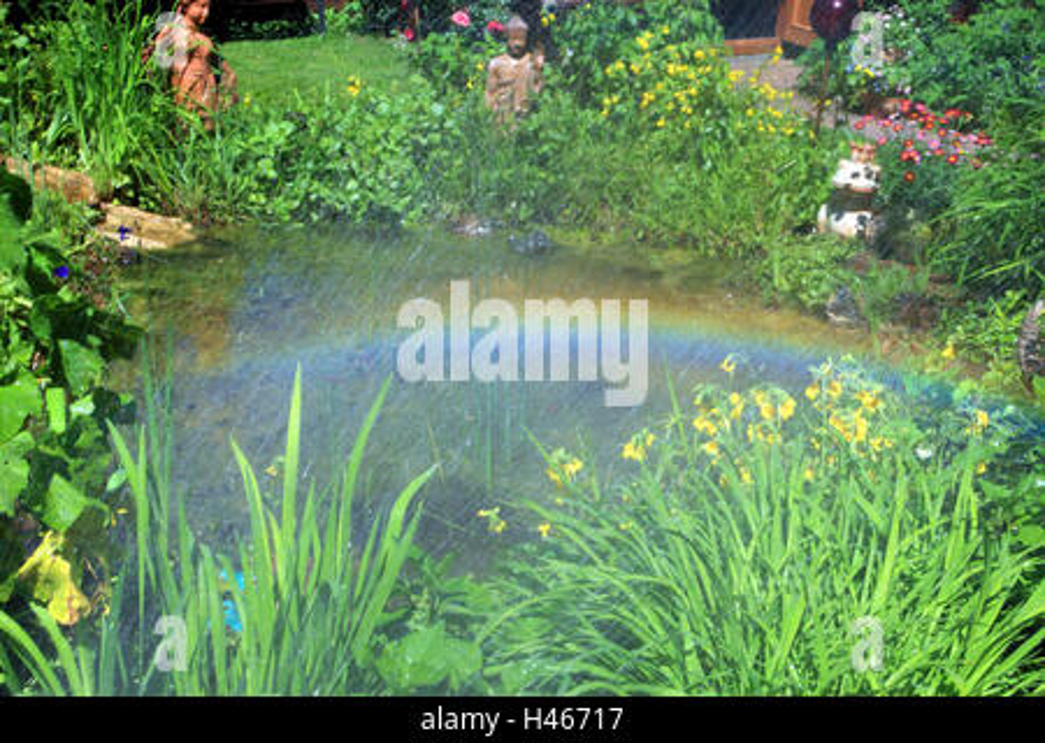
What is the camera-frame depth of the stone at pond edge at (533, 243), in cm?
612.1
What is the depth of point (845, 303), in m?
5.29
